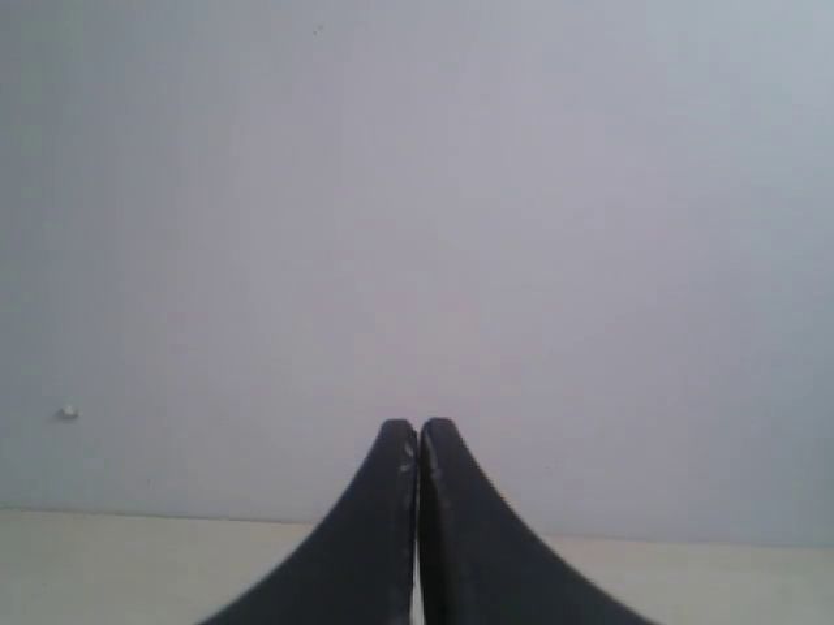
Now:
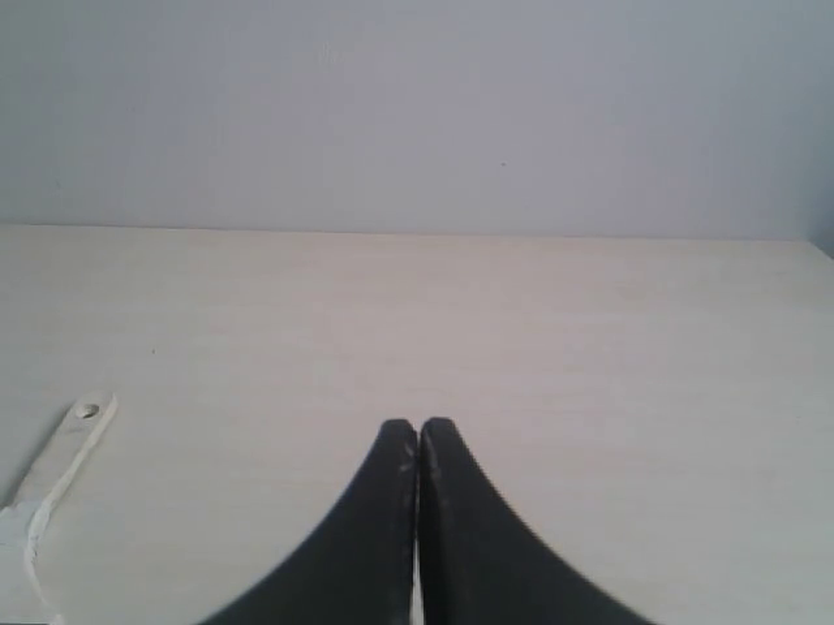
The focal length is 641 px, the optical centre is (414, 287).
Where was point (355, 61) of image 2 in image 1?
[424, 384]
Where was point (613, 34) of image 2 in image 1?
[655, 367]
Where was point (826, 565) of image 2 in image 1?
out of view
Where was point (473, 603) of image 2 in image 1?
on the gripper
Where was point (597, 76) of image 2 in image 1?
[644, 400]
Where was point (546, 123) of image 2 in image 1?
[600, 437]
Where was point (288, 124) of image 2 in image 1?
[364, 433]
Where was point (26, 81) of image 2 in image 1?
[146, 398]
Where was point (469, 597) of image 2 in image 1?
on the gripper
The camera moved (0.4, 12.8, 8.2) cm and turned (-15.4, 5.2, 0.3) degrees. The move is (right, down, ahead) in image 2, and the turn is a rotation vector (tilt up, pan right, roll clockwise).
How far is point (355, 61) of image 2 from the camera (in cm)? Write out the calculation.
In image 1: (424, 384)
Lens distortion: small
Corrected for the turn = (424, 384) rotated by (15.4, -5.2, -0.3) degrees = (366, 211)
Disparity in y = 211 - 61 = 150 px
Pixels from centre = 211 - 287 = -76 px
Depth = (focal length * move down - pixels from centre * move ahead) / disparity = (641 * 12.8 - (-76) * 8.2) / 150 = (8204.8 - (-623.2)) / 150 = 8828 / 150 = 58.9 cm
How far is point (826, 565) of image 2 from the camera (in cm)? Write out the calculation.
In image 1: out of view, so can't triangulate
Estimated depth: about 33.7 cm
